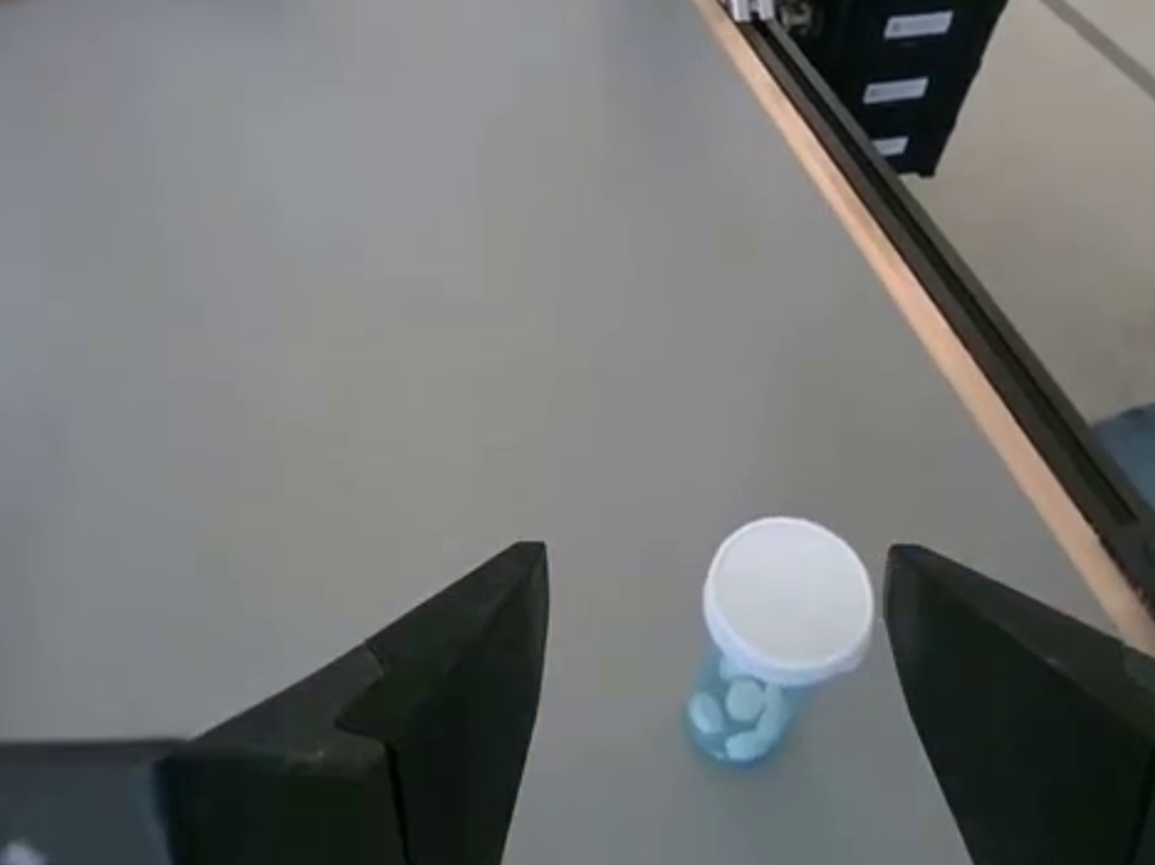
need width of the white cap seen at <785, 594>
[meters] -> 0.026
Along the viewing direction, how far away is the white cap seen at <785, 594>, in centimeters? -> 12.3
